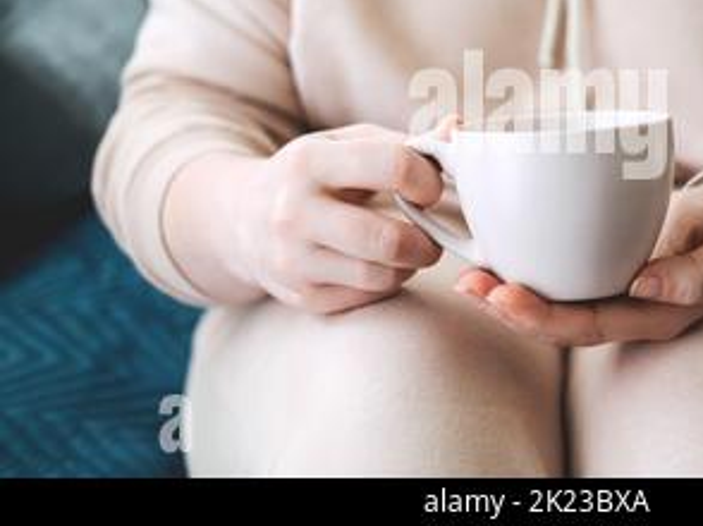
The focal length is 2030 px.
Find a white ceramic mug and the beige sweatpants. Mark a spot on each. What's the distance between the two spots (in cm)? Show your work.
White ceramic mug: pixel (555, 199), depth ~ 82.5 cm
Beige sweatpants: pixel (546, 398), depth ~ 93.3 cm
Gap in the image plane ~ 9.4 cm
Depth gap = 93.3 - 82.5 = 10.8 cm
Straight-line distance = sqrt(gap in the image plane**2 + depth gap**2) = sqrt(9.4**2 + 10.8**2) = 14.3 cm
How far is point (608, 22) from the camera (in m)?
1.079
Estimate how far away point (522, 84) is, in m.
1.085
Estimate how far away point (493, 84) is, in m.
1.081
